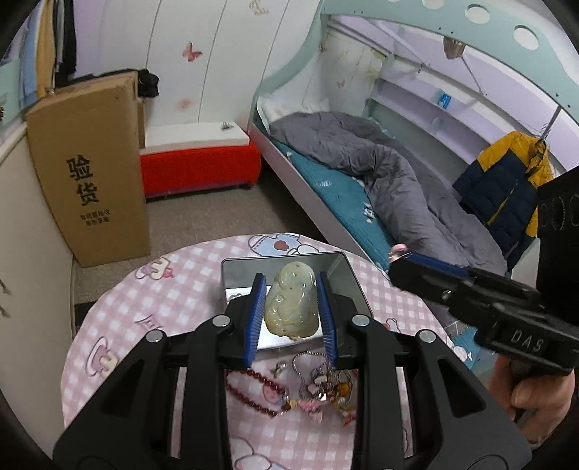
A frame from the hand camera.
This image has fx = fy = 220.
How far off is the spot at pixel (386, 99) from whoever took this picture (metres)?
1.75 m
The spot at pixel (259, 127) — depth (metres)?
1.42 m
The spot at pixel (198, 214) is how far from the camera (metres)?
1.28 m
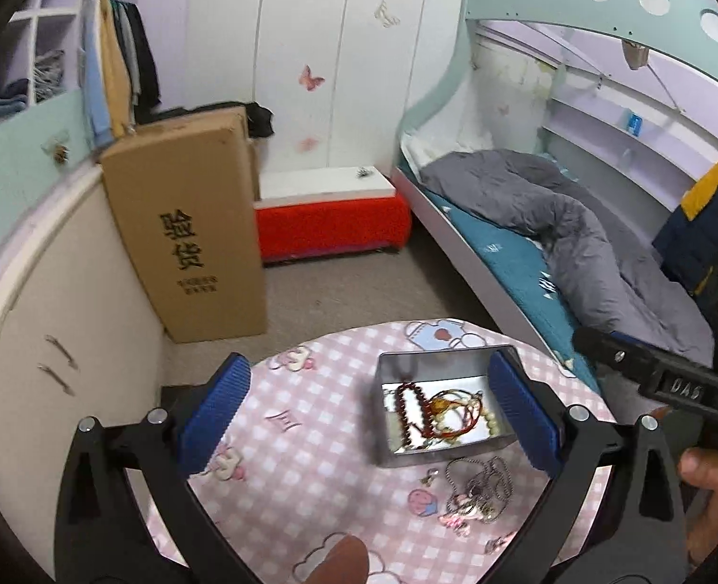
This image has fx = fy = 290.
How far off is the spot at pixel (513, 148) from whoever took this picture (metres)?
1.67 m
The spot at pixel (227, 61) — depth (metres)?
0.93 m
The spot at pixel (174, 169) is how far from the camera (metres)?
0.63 m
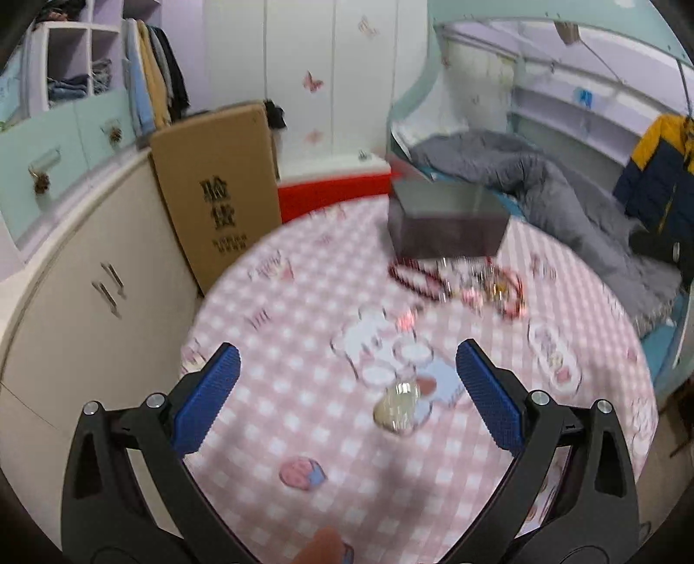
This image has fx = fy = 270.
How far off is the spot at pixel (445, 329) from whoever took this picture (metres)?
0.24 m
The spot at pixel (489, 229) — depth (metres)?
0.29 m
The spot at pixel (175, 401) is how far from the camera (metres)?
0.06 m
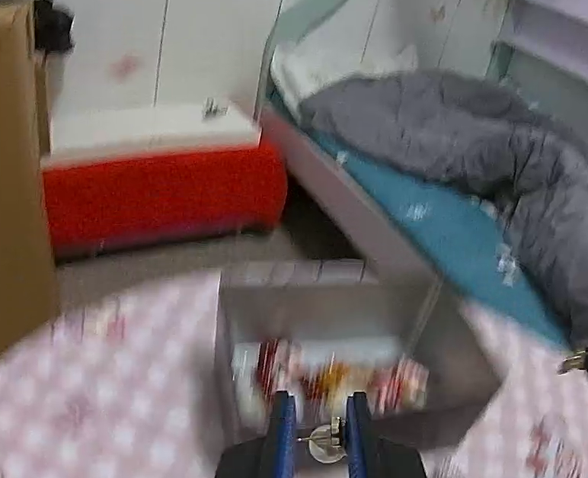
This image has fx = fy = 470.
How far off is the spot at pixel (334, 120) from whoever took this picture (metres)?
1.39 m
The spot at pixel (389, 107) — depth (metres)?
1.43 m
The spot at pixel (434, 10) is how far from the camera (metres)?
1.76 m
